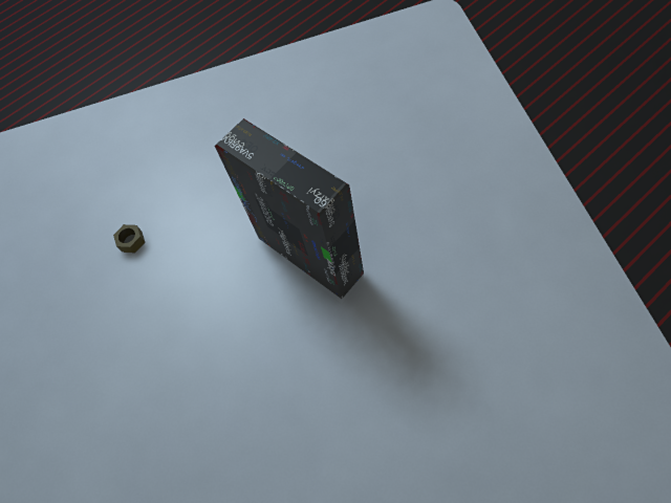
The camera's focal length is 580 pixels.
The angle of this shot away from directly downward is 28°.
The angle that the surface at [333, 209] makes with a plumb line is 1°.
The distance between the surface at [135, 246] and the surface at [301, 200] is 126 millimetres.
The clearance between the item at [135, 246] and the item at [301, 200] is 60 millimetres.
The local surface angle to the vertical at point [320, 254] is 0°.
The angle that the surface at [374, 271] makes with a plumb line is 90°.
